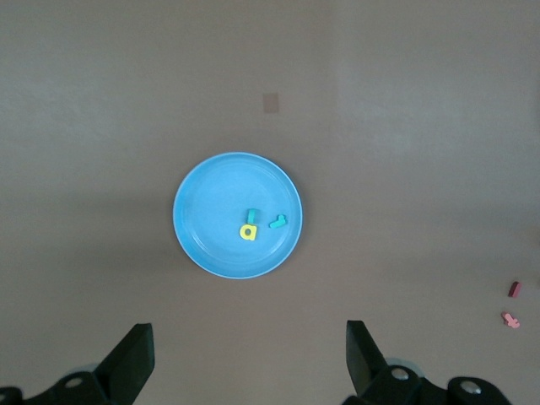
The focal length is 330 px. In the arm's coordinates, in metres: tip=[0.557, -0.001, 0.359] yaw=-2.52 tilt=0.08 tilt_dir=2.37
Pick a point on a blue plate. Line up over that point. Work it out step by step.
Blue plate: at (233, 183)
Spot straight below the gripper: (263, 208)
Error right in the image ≈ -0.045 m
Error up in the image ≈ 0.040 m
Image right, in the arm's axes = (cos(yaw), sin(yaw)) = (cos(-2.52), sin(-2.52)) = (-0.813, -0.582)
Image up, in the arm's axes = (-sin(yaw), cos(yaw)) = (0.582, -0.813)
Move = error right × image right + error up × image up = -0.045 × (-0.813, -0.582) + 0.040 × (0.582, -0.813) = (0.060, -0.006) m
New position = tip + move = (0.557, -0.001) + (0.060, -0.006) = (0.617, -0.007) m
Distance to move = √(0.060² + (-0.006)²) = 0.060 m
Lined up to begin with (within 0.02 m)? 0.060 ≥ 0.02, so no
